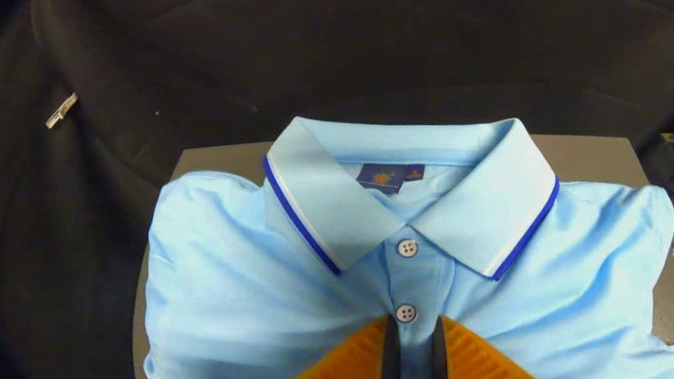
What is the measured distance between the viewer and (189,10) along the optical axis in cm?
47.3

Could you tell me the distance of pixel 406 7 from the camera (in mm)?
479

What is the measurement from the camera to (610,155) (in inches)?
6.76

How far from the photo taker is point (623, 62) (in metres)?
0.466

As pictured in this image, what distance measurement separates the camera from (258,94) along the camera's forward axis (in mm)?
682

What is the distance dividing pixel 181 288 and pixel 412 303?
0.138m

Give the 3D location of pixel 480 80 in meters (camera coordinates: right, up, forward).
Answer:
(0.304, 0.285, 0.610)

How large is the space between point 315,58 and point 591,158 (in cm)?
55.6

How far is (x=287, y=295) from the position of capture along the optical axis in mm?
155

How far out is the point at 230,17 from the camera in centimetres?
50.3

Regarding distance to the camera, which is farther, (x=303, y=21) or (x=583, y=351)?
(x=303, y=21)

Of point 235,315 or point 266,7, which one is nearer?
point 235,315

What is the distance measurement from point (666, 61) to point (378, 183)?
0.924 meters

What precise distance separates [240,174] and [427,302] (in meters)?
0.169

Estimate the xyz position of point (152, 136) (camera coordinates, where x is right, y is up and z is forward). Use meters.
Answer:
(-0.546, 0.172, 0.784)

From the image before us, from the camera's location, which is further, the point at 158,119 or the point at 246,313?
the point at 158,119

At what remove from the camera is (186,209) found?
19.5 cm
